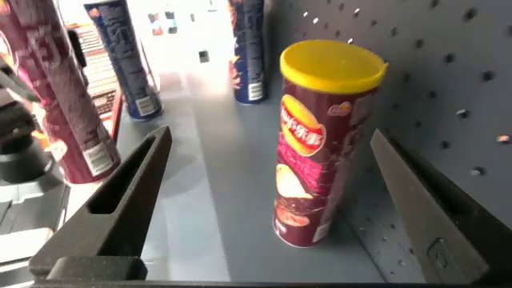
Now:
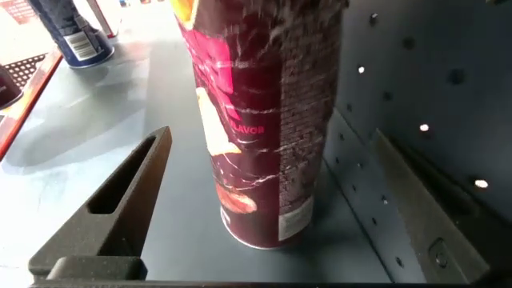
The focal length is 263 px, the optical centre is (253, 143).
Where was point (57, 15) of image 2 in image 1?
[135, 86]
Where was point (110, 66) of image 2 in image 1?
[163, 119]
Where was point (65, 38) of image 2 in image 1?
[136, 101]
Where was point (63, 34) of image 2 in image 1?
[136, 99]
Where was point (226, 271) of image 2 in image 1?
[279, 261]
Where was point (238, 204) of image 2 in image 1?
[299, 221]
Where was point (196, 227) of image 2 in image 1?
[256, 236]
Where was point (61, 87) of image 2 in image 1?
[130, 136]
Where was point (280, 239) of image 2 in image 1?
[313, 241]
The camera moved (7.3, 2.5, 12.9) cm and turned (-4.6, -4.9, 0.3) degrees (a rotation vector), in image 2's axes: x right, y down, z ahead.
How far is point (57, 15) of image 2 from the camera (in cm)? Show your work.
Match in image 1: (135, 86)
Lens distortion: small
With the camera's turn undone = (135, 86) rotated by (4.6, 4.9, -0.3) degrees = (159, 66)
Disparity in x = 159 − 57 = 102 px
Pixels from centre = 159 − 253 = -94 px
Depth = (focal length × move right − pixels from centre × move ahead) ÷ disparity = (263 × 7.3 − (-94) × 12.9) ÷ 102 = (1919.9 − (-1212.6)) ÷ 102 = 3132.5 ÷ 102 = 30.7 cm
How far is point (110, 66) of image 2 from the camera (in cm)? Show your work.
Match in image 1: (163, 119)
Lens distortion: small
With the camera's turn undone = (163, 119) rotated by (4.6, 4.9, -0.3) degrees = (187, 99)
Disparity in x = 187 − 110 = 77 px
Pixels from centre = 187 − 253 = -66 px
Depth = (focal length × move right − pixels from centre × move ahead) ÷ disparity = (263 × 7.3 − (-66) × 12.9) ÷ 77 = (1919.9 − (-851.4)) ÷ 77 = 2771.3 ÷ 77 = 36.0 cm
